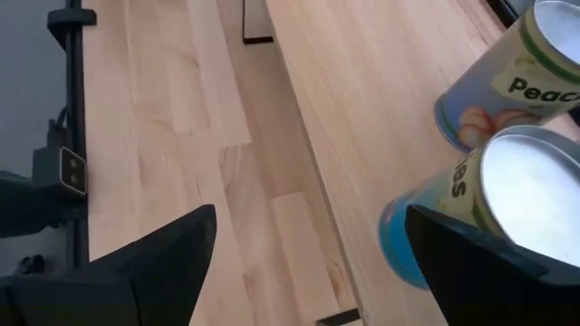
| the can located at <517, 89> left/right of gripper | right |
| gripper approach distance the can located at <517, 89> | 9.0 centimetres |
